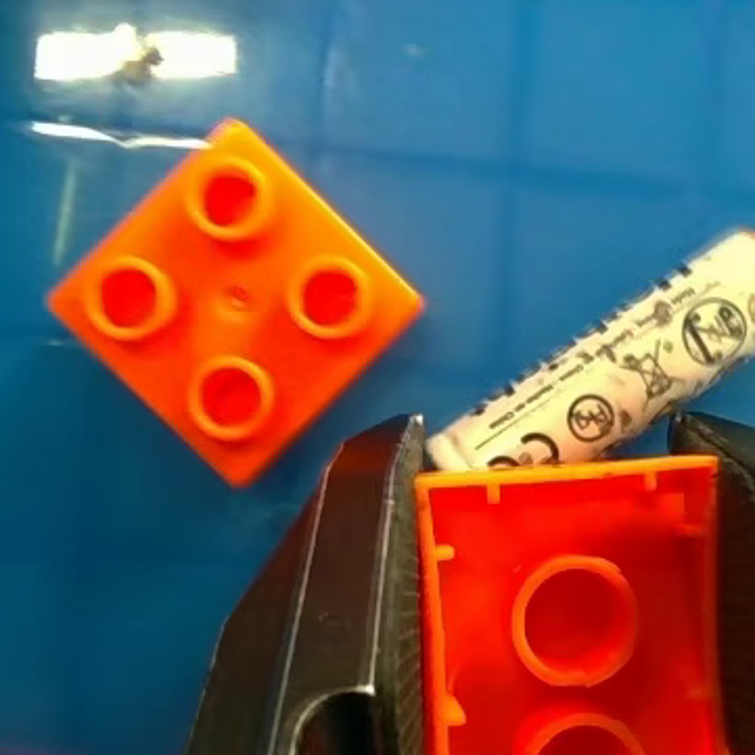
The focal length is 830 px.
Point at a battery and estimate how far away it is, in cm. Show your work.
Location: (620, 381)
Edges: (591, 331), (651, 421)
Apparent size = √((651 − 591)² + (421 − 331)²) = 108 px
Actual size ≈ 1.4 cm
Depth = focal length × actual size ÷ apparent size = 830 × 1.4 ÷ 108 = 10.8 cm
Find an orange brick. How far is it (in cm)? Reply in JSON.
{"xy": [567, 695], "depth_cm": 8.3}
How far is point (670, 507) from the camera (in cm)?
8.4
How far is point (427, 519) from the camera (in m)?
0.084
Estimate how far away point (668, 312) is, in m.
0.105
